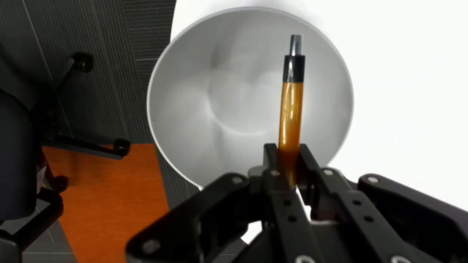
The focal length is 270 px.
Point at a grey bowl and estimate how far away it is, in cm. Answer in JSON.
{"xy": [183, 109], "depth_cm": 26.0}
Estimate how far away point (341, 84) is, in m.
0.220
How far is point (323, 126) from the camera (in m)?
0.254
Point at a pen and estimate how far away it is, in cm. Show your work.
Location: (291, 105)
Opposite edges: (280, 109), (301, 111)
Size in pixels = sqrt((301 - 280)^2 + (111 - 109)^2) = 21 px
Physical size: about 1.1 cm
Depth = focal length * physical size / size in pixels = 270 * 1.1 / 21 = 14.1 cm
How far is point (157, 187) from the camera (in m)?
1.260
